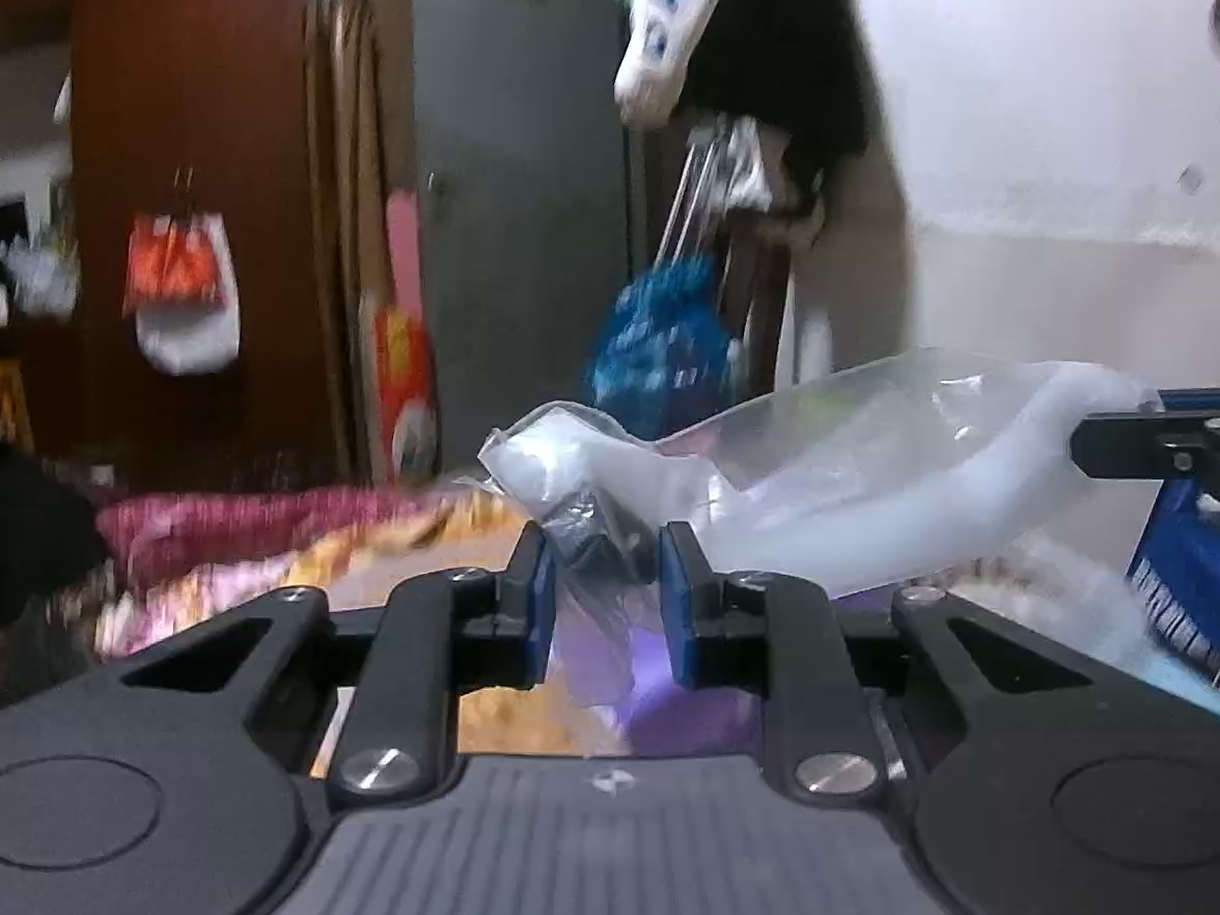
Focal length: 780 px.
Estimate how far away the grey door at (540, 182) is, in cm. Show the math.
Real size ≈ 71.9 cm
Opposite edges: (418, 187), (624, 180)
Apparent size = √((624 - 418)² + (187 - 180)²) = 206 px
Distance from the camera = focal length × real size / apparent size = 780 × 71.9 / 206 = 272.2 cm
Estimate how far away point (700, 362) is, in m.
1.59
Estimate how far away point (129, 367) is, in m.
2.03
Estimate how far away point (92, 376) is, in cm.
200.5
